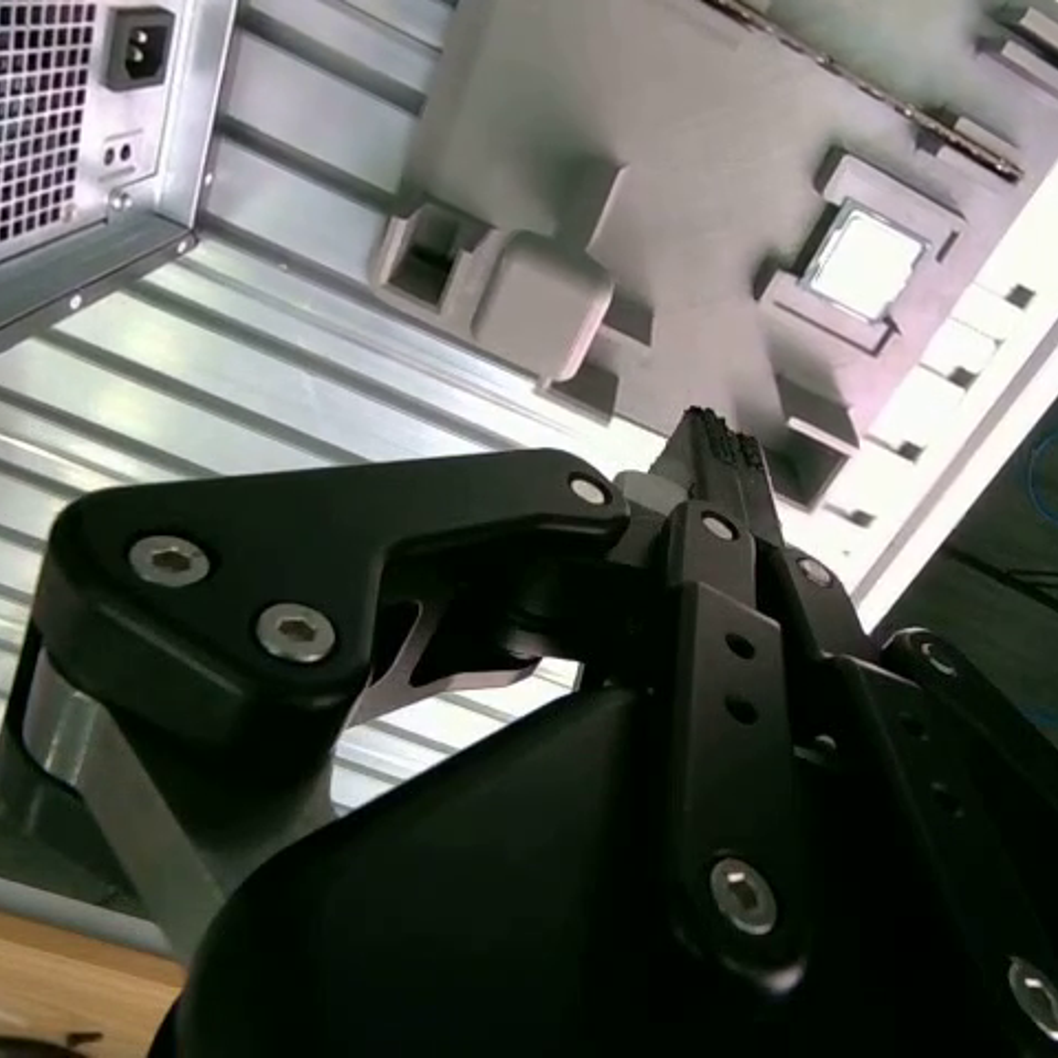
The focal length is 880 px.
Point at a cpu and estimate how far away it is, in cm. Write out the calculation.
Location: (862, 258)
Opposite edges: (838, 307), (887, 221)
Span in pixels = √((887 − 838)² + (307 − 221)²) = 99 px
Physical span ≈ 3.6 cm
Depth = focal length × physical span ÷ span in pixels = 880 × 3.6 ÷ 99 = 32.0 cm
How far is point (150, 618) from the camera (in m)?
0.069
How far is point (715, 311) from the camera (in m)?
0.356
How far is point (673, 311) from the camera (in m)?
0.357
